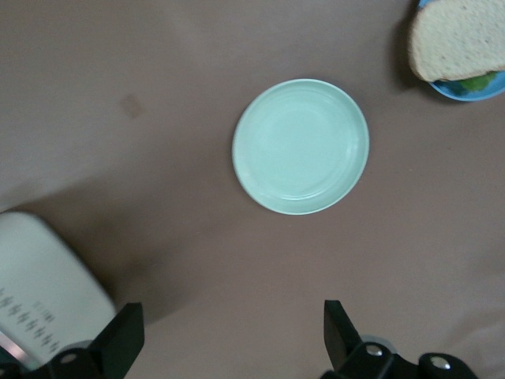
<question>Quick one: is the toaster leftward of the tool tip?</question>
<answer>yep</answer>
<question>Quick one: is the pale mint-green plate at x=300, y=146 leftward of the tool tip?</question>
<answer>nope</answer>
<question>What is the forward (approach-axis) distance from the jaw tips to the toaster in centimeters? Number only.</question>
<answer>22.8</answer>
<question>would 20 centimeters of forward travel leave the gripper short of the pale mint-green plate</question>
<answer>yep</answer>
